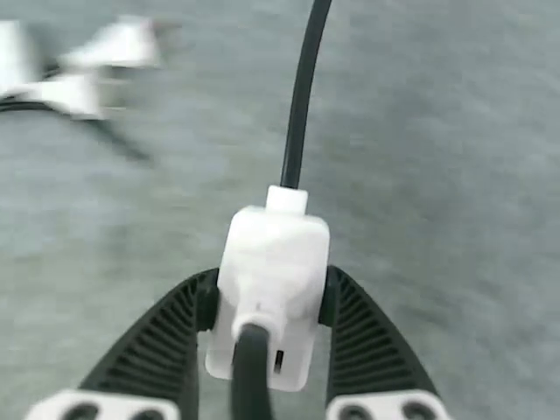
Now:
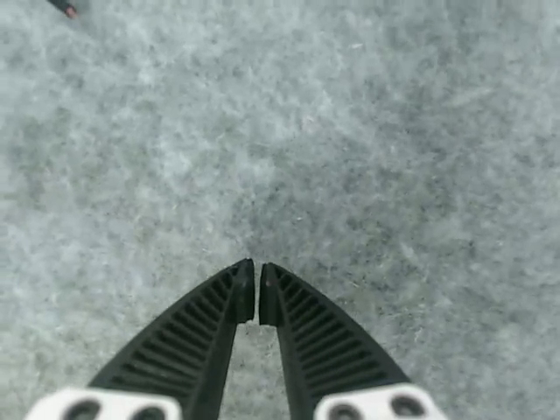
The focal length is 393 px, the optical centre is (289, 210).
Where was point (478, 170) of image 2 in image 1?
[399, 216]
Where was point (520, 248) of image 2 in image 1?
[438, 264]
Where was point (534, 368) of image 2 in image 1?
[466, 349]
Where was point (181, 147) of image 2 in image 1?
[209, 224]
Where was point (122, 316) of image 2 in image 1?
hidden
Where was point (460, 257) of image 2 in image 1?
[398, 275]
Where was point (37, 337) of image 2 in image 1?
hidden
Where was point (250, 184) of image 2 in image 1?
hidden
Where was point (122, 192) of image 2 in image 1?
[175, 256]
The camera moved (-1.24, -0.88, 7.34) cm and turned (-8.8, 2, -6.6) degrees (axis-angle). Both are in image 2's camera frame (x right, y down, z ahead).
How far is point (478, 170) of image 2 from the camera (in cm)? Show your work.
Same point in image 1: (399, 216)
Lens distortion: small
Without the rotation = (399, 216) rotated by (8.8, -2, 6.6) degrees = (387, 168)
Parallax in x = 387 - 478 = -91 px
Pixels from centre = 387 - 289 = 98 px
Depth = (focal length * move right - pixels from centre * move ahead) / parallax = (393 * (-1.24) - 98 * 7.34) / (-91) = (-487.32 - 719.32) / (-91) = -1206.64 / (-91) = 13.3 cm
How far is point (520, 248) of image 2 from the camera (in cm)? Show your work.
Same point in image 1: (438, 264)
Lens distortion: small
Without the rotation = (438, 264) rotated by (8.8, -2, 6.6) degrees = (417, 219)
Parallax in x = 417 - 520 = -103 px
Pixels from centre = 417 - 289 = 128 px
Depth = (focal length * move right - pixels from centre * move ahead) / parallax = (393 * (-1.24) - 128 * 7.34) / (-103) = (-487.32 - 939.52) / (-103) = -1426.84 / (-103) = 13.9 cm
